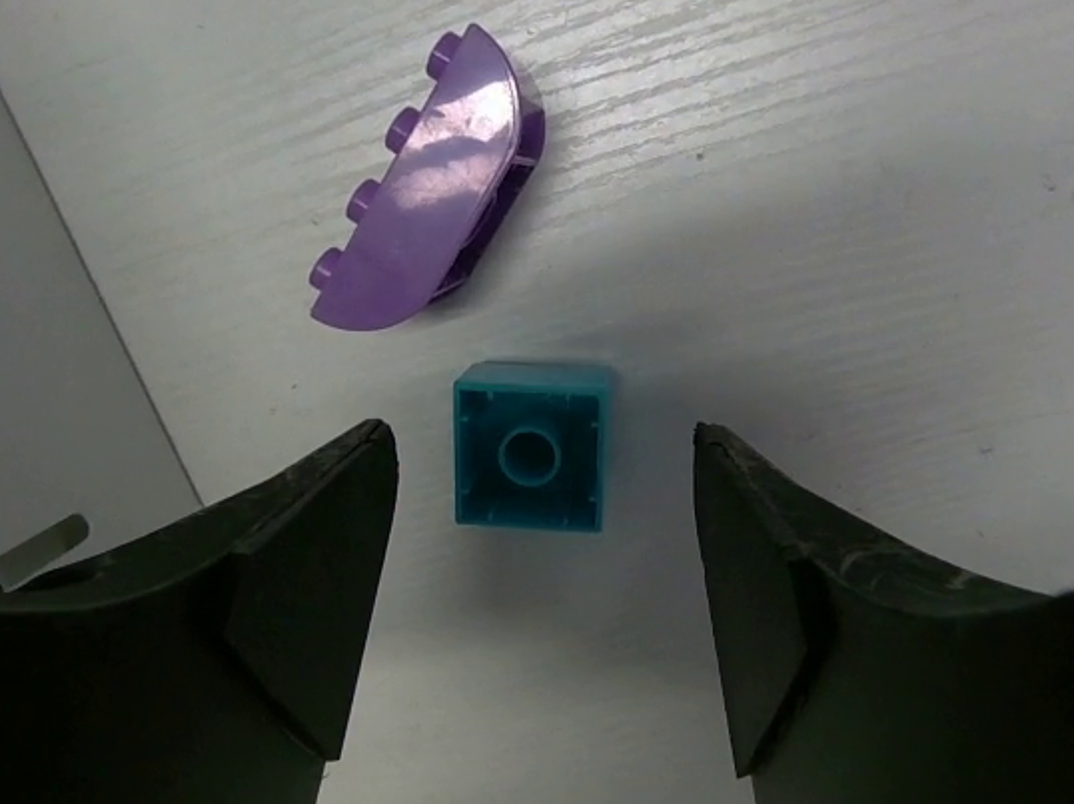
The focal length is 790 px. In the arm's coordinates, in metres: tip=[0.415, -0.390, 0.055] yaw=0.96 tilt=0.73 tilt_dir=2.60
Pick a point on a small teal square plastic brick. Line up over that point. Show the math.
Small teal square plastic brick: pixel (530, 419)
Going straight down, the gripper lands at: (549, 422)
Gap right in the picture ≈ -0.004 m
Gap up in the picture ≈ 0.001 m
Picture right, in the arm's axes = (cos(yaw), sin(yaw)) = (cos(0.96), sin(0.96)) = (0.574, 0.819)
Picture up, in the arm's axes = (-sin(yaw), cos(yaw)) = (-0.819, 0.574)
Move = gap right * picture right + gap up * picture up = -0.004 * (0.574, 0.819) + 0.001 * (-0.819, 0.574) = (-0.003, -0.003) m
New position = tip + move = (0.415, -0.390) + (-0.003, -0.003) = (0.412, -0.393) m
Distance to move = sqrt((-0.003)^2 + (-0.003)^2) = 0.004 m
Lined up before moving (within 0.02 m)? 0.004 < 0.02, so yes
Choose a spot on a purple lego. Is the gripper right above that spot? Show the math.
Purple lego: pixel (468, 150)
Going straight down, the gripper lands at: (549, 422)
Gap right in the picture ≈ -0.013 m
Gap up in the picture ≈ 0.054 m
Picture right, in the arm's axes = (cos(yaw), sin(yaw)) = (cos(0.96), sin(0.96)) = (0.574, 0.819)
Picture up, in the arm's axes = (-sin(yaw), cos(yaw)) = (-0.819, 0.574)
Move = gap right * picture right + gap up * picture up = -0.013 * (0.574, 0.819) + 0.054 * (-0.819, 0.574) = (-0.052, 0.020) m
New position = tip + move = (0.415, -0.390) + (-0.052, 0.020) = (0.363, -0.370) m
Distance to move = sqrt((-0.052)^2 + 0.020^2) = 0.056 m
Lined up (within 0.02 m)? 0.056 >= 0.02, so no
